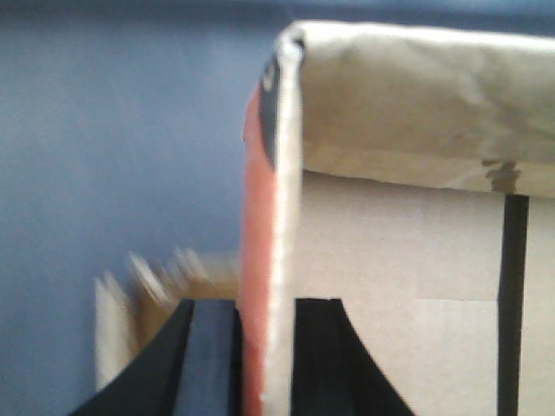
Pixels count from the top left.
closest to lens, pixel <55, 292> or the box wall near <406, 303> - the box wall near <406, 303>
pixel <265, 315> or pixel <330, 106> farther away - pixel <330, 106>
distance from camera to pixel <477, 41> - 10.1 centimetres
